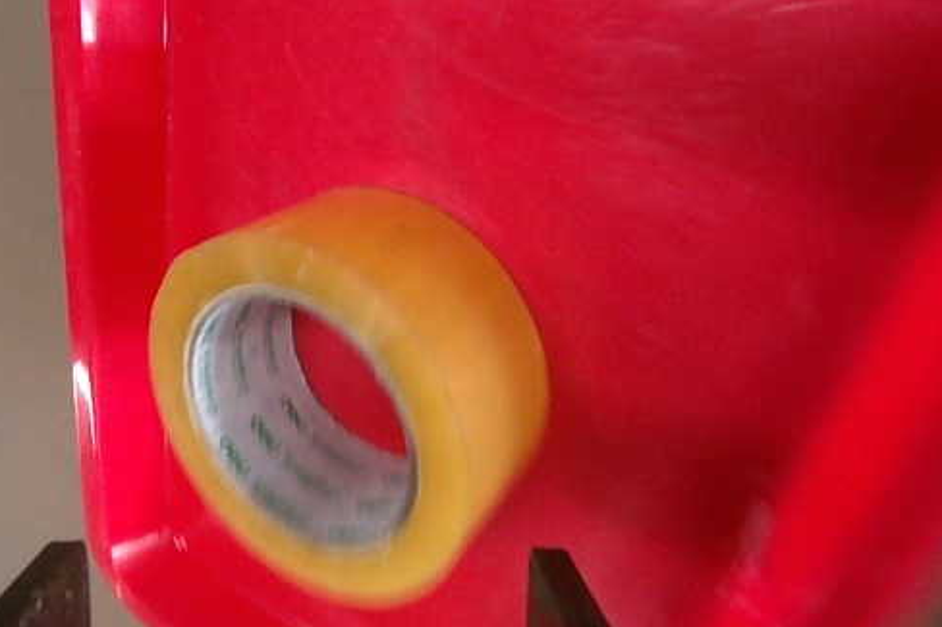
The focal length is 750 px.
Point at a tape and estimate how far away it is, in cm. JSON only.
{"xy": [398, 386], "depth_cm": 17.6}
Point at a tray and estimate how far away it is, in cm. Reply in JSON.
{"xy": [668, 118], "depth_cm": 16.6}
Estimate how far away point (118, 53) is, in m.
0.239
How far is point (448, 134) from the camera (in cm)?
19.8
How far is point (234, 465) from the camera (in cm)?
23.4
